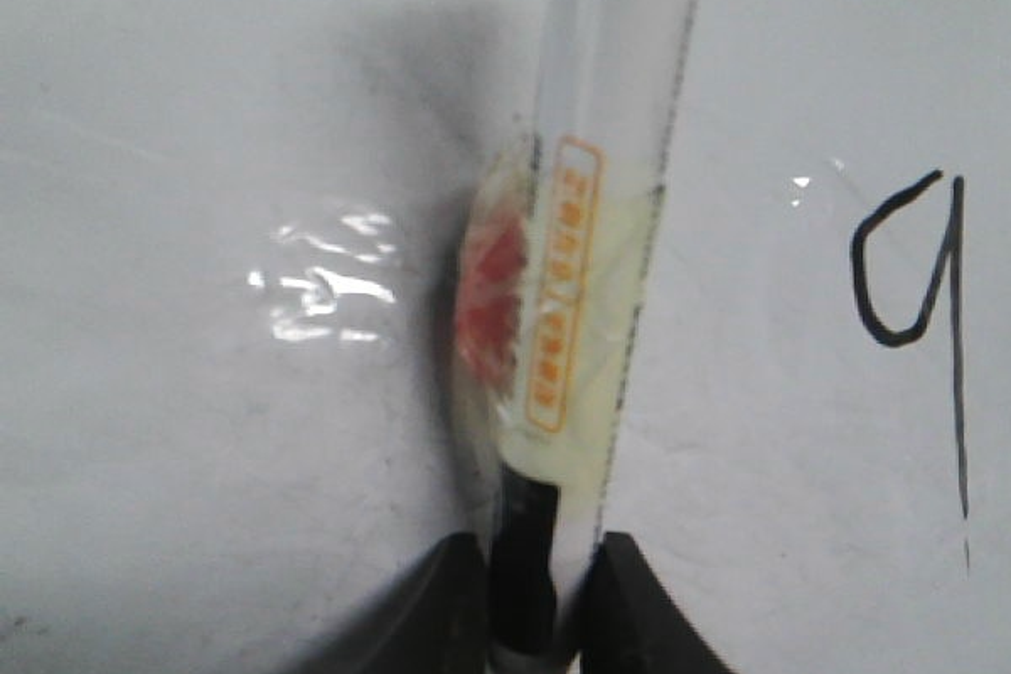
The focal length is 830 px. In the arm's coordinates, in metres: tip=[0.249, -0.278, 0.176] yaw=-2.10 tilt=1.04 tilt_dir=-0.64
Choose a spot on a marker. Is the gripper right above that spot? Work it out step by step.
Marker: at (563, 376)
Where the gripper would land: (537, 595)
Gap right in the picture ≈ -0.007 m (measured parallel to the ground, though from here the point appears right of the landing spot)
Gap up in the picture ≈ 0.005 m
Picture right, in the arm's axes = (cos(yaw), sin(yaw)) = (cos(-2.10), sin(-2.10)) = (-0.505, -0.863)
Picture up, in the arm's axes = (-sin(yaw), cos(yaw)) = (0.863, -0.505)
Move = gap right × picture right + gap up × picture up = -0.007 × (-0.505, -0.863) + 0.005 × (0.863, -0.505) = (0.008, 0.004) m
Target = tip + move = (0.249, -0.278) + (0.008, 0.004) = (0.257, -0.274) m
Distance to move = √(0.008² + 0.004²) = 0.009 m
Lined up (within 0.02 m)? 0.009 < 0.02, so yes
